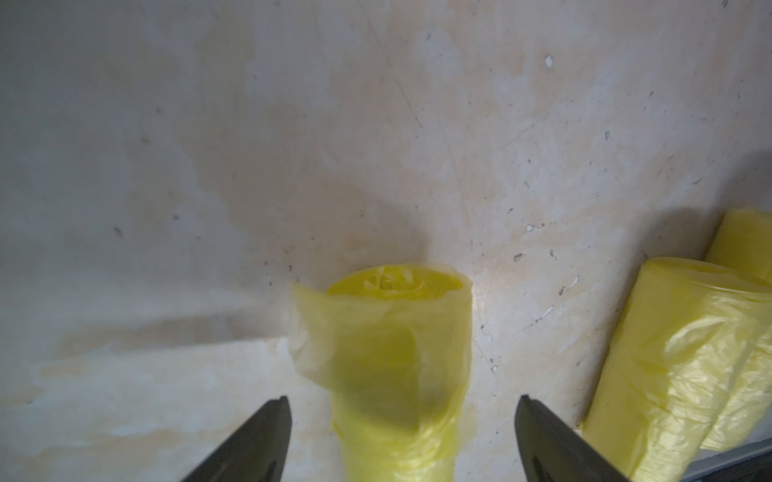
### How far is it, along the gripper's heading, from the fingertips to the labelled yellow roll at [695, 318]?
3.9 centimetres

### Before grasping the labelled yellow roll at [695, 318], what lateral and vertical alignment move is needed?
right: 14.2 centimetres / up: 0.6 centimetres

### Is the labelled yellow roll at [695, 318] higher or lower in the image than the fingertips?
higher

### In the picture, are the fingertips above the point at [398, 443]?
yes

